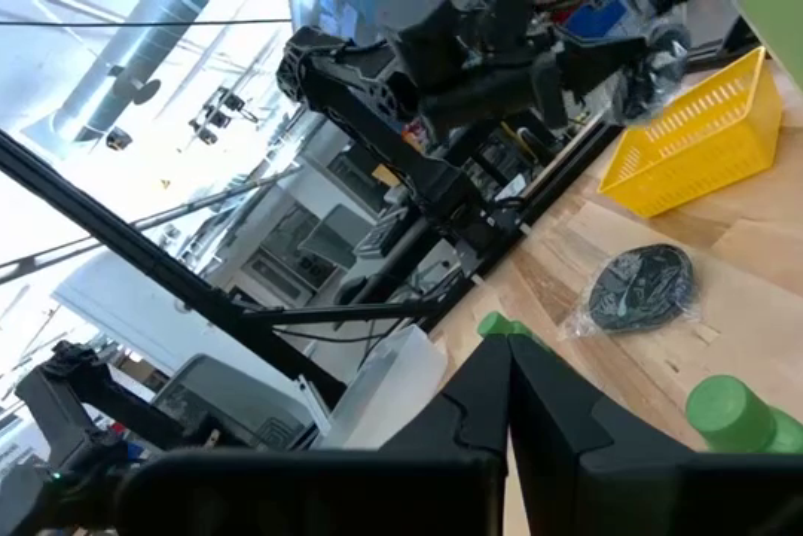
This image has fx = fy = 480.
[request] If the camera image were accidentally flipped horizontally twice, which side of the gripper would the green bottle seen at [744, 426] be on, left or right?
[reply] Right.
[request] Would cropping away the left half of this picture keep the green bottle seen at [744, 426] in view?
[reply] Yes.
